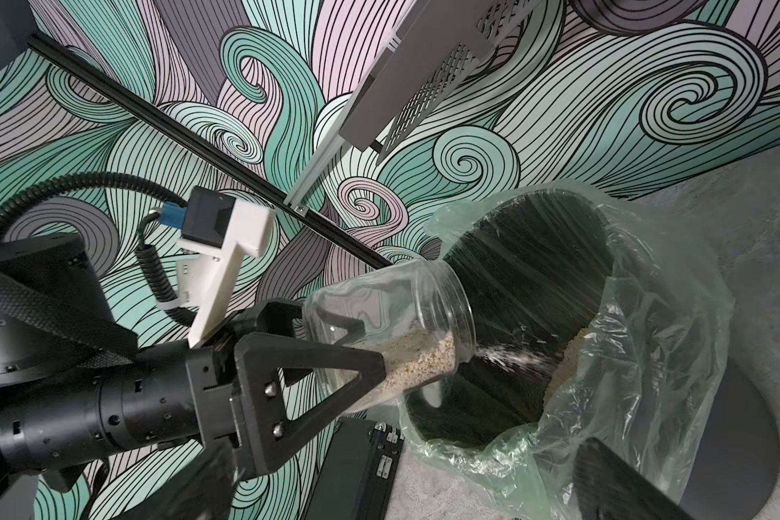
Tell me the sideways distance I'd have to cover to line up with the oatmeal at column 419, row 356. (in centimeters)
1.4 cm right, approximately.
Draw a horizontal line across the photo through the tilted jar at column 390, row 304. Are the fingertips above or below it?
The fingertips appear below the tilted jar at column 390, row 304 in the photo.
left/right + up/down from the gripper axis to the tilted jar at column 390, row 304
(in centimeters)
It's 0.6 cm left and 4.0 cm down in the gripper's frame.
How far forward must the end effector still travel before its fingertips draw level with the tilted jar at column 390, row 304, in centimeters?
It's 13.4 cm.
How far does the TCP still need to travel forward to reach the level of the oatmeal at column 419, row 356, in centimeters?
Roughly 11.5 cm ahead of the tips.
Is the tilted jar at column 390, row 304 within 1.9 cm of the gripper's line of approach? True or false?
False.
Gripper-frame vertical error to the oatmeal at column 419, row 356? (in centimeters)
In the gripper frame, the vertical correction needed to align with the oatmeal at column 419, row 356 is 6.6 cm down.
